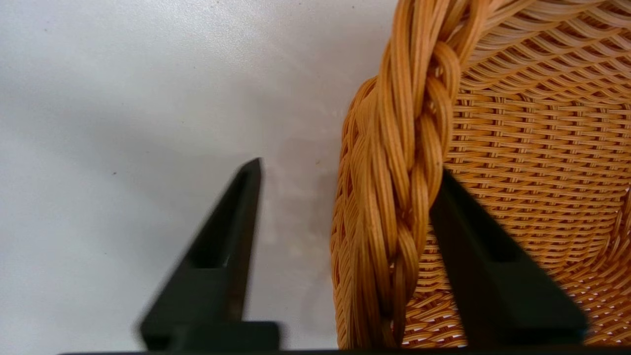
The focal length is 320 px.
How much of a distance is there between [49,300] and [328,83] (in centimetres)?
14.0

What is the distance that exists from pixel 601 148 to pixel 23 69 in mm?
273

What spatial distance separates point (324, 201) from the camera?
0.153 m

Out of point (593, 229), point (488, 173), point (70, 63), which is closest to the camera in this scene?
point (70, 63)

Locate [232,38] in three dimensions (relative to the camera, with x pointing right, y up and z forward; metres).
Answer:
(-0.032, 0.052, 0.114)

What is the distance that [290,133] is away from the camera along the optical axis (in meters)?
0.134

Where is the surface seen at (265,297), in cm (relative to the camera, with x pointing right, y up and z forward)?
(-2.7, -5.8, 15.9)

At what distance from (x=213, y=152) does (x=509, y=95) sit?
14.8 cm

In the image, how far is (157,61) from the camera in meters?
0.108

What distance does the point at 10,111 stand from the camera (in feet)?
0.325

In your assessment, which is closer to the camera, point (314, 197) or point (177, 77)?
point (177, 77)

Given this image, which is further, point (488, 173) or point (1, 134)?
point (488, 173)

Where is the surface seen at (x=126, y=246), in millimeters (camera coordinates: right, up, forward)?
(-77, -26, 126)

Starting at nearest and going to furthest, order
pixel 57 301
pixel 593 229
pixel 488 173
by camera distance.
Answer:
pixel 57 301, pixel 488 173, pixel 593 229

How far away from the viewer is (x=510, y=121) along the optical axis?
0.166 metres

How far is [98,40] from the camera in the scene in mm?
101

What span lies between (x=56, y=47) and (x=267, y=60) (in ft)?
0.218

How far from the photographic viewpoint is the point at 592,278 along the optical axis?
210 mm

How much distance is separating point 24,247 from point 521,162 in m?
0.230

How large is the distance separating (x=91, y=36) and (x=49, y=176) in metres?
0.050

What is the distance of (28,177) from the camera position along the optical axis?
4.20 inches

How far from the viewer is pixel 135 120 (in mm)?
112

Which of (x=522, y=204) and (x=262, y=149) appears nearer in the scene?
(x=262, y=149)
